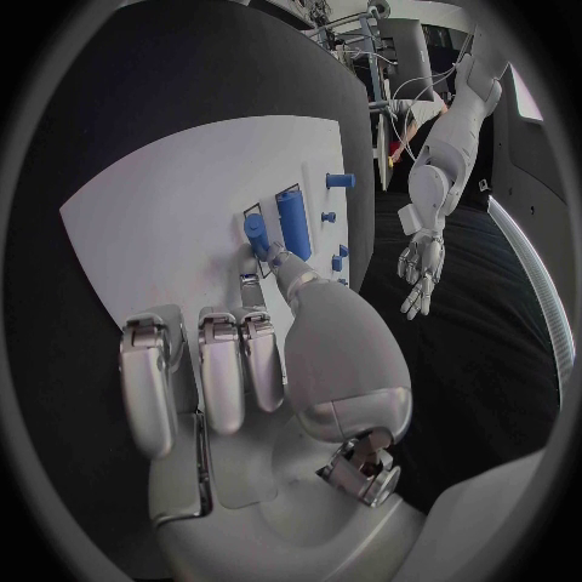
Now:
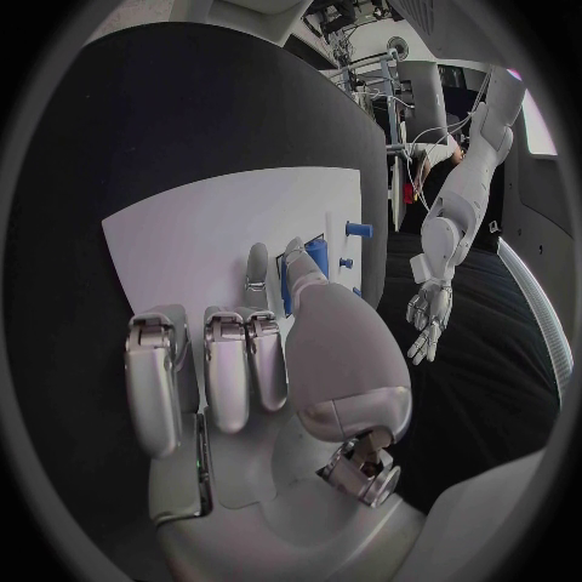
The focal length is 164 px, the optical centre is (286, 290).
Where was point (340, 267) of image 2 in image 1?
[322, 222]
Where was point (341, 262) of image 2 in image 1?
[323, 217]
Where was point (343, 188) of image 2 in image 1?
[320, 138]
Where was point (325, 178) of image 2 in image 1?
[298, 128]
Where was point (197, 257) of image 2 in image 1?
[154, 223]
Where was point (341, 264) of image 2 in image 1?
[323, 219]
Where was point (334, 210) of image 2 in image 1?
[310, 161]
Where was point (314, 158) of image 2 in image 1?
[284, 107]
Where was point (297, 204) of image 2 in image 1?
[266, 155]
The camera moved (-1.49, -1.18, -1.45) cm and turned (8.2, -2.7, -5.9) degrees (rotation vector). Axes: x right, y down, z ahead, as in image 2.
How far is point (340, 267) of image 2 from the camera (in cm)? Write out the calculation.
Match in image 1: (322, 222)
Lens distortion: too large to triangulate
Depth by eye: about 26.5 cm
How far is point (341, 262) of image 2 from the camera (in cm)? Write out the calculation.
Match in image 1: (323, 217)
Lens distortion: too large to triangulate
Depth by eye: about 25.5 cm
